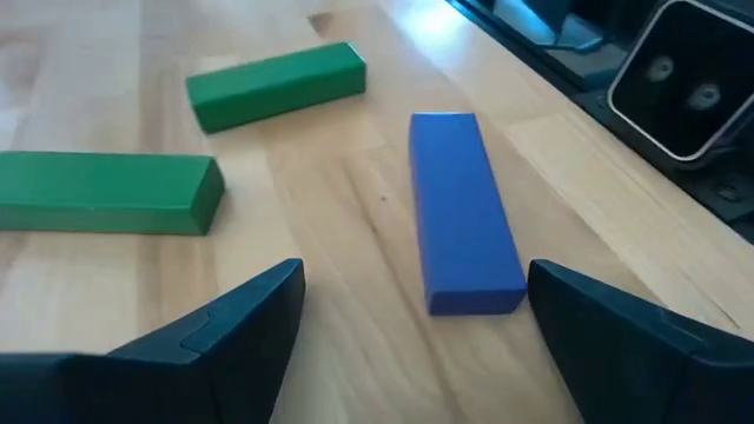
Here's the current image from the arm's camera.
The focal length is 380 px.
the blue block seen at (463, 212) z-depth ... 114 mm
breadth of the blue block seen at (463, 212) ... 26 mm
